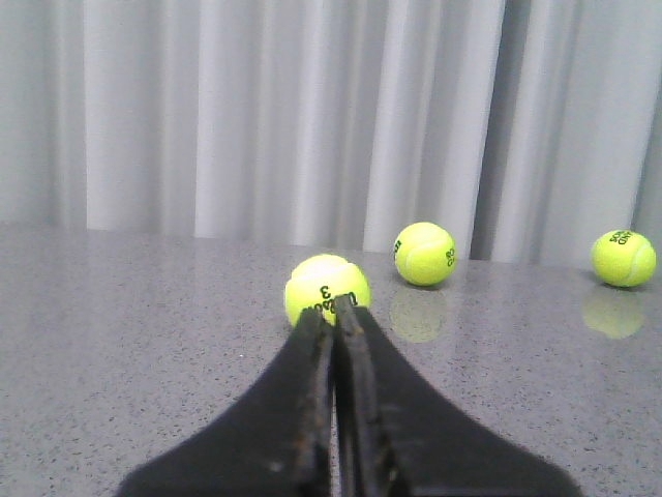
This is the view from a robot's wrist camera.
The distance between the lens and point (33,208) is 673 millimetres.
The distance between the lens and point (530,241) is 673 millimetres.
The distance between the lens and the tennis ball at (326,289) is 370 millimetres.
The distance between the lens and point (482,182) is 673 millimetres.
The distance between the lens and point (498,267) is 646 millimetres.
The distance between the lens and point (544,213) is 675 millimetres.
